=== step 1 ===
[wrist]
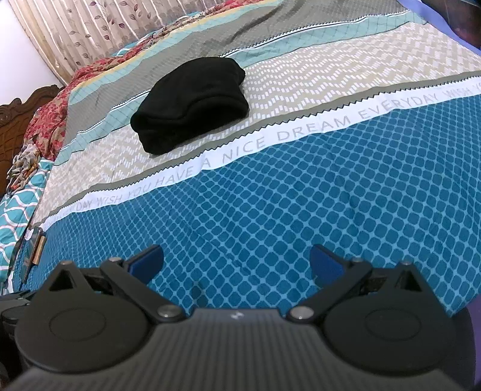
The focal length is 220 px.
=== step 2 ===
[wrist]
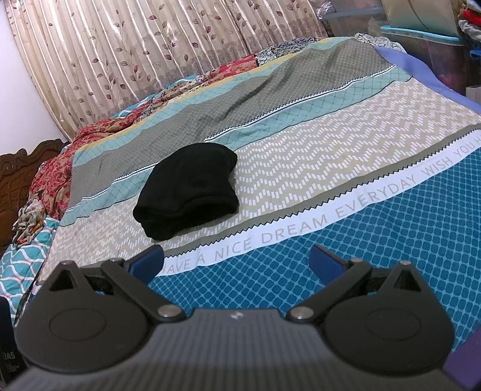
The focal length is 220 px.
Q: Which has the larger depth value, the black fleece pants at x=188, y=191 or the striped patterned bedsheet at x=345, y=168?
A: the black fleece pants
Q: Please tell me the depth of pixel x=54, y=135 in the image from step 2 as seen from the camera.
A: 126.9 centimeters
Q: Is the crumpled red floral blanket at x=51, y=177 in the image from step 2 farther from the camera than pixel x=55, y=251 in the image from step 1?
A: yes
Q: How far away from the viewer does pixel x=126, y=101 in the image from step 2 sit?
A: 127.3 centimeters
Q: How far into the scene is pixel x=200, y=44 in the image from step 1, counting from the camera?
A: 56.7 centimeters
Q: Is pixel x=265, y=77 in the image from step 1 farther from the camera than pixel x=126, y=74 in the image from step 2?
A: no
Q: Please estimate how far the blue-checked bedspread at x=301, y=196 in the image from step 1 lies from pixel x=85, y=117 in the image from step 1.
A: 87.2 centimeters
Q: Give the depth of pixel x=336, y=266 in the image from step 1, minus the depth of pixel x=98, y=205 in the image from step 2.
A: -59.6 centimeters
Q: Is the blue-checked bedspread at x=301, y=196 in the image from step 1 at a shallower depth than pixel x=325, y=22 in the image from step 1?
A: yes
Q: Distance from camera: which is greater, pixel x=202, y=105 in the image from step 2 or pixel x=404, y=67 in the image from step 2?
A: pixel x=202, y=105 in the image from step 2
